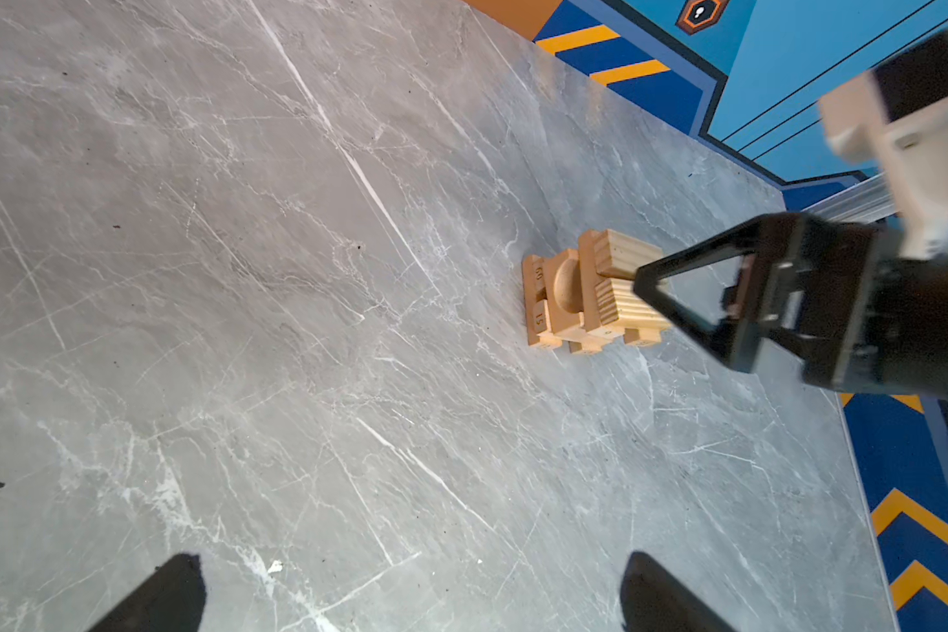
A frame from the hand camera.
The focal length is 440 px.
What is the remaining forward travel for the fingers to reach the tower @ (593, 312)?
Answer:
About 0.225 metres.
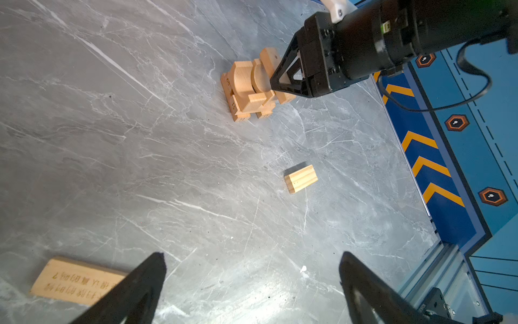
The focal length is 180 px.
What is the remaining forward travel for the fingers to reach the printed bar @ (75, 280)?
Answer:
About 0.038 metres.
